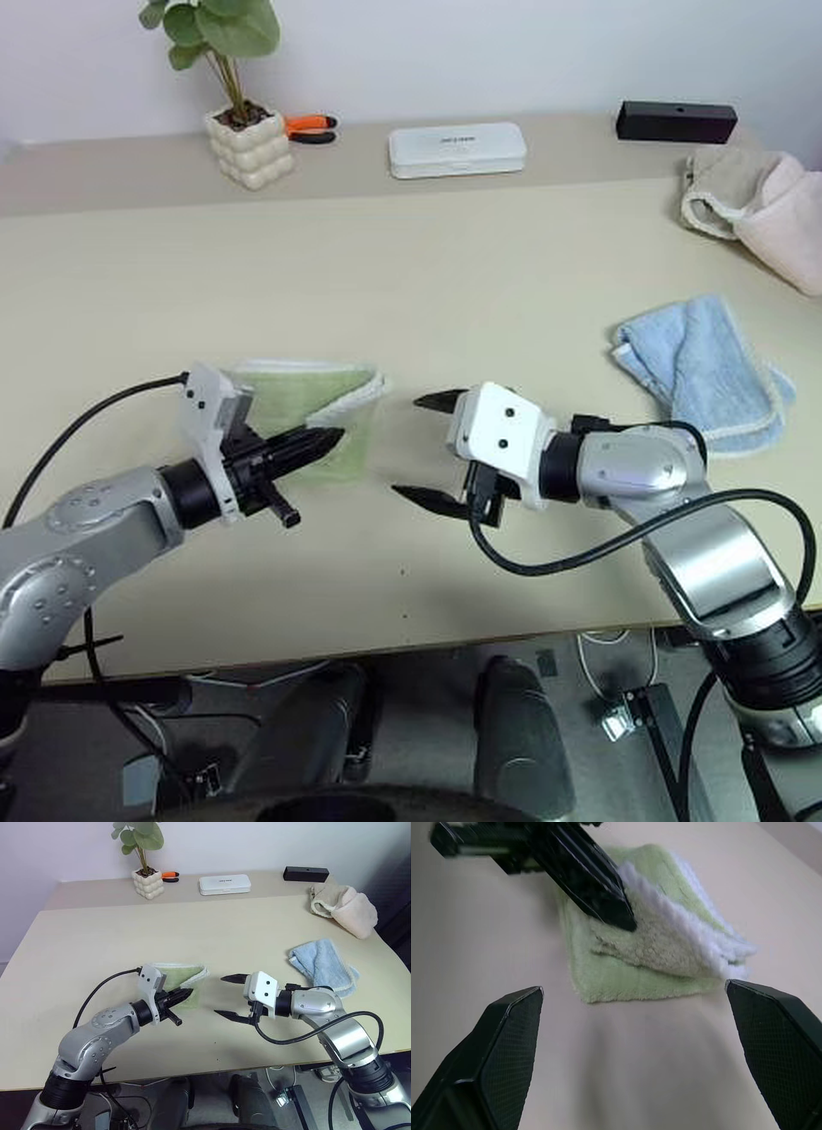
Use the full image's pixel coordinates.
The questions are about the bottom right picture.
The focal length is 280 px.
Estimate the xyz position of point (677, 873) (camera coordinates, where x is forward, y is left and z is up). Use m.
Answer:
(0.152, -0.033, 0.056)

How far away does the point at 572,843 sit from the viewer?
146 millimetres

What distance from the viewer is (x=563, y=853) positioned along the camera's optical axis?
0.477ft

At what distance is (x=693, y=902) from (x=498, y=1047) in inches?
5.20

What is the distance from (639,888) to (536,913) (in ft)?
0.327

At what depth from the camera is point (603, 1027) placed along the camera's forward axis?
0.563 ft

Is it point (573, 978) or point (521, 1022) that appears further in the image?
point (573, 978)

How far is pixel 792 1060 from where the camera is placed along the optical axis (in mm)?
68

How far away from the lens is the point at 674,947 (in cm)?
15.6

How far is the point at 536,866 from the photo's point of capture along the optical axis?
0.554 ft

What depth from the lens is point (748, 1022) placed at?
0.089m

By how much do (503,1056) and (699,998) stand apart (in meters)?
0.164

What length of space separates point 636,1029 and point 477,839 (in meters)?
0.134

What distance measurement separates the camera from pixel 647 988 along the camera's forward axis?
18.5 cm

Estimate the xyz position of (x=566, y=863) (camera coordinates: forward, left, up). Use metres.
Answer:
(0.147, 0.027, 0.060)

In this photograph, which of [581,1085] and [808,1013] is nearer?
[808,1013]
